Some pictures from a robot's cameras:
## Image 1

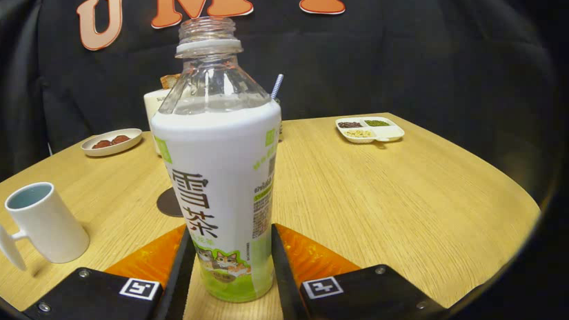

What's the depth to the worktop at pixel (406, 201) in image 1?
It's about 263 mm away.
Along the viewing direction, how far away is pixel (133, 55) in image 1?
I'd estimate 560 mm.
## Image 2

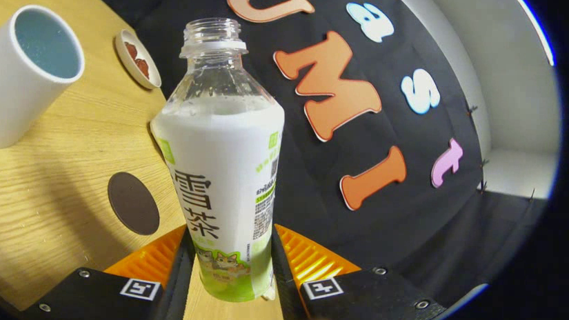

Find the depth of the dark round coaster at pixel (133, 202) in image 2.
Looks like 239 mm.
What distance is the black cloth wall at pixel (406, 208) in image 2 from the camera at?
Depth: 808 mm.
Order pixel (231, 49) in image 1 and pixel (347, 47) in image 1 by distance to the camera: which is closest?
pixel (231, 49) in image 1
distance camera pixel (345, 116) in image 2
Estimated at 710 mm.
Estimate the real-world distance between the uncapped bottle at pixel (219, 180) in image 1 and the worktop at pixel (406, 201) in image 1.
They're about 266 mm apart.
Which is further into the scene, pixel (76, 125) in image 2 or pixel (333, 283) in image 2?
That's pixel (76, 125) in image 2.
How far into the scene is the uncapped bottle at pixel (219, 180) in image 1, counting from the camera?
It's about 84 mm away.
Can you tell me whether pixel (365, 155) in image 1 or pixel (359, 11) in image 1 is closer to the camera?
It looks like pixel (365, 155) in image 1 is nearer.
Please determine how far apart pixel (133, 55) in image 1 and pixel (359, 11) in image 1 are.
Estimated: 778 mm.
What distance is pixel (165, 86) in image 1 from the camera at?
It's about 421 mm away.
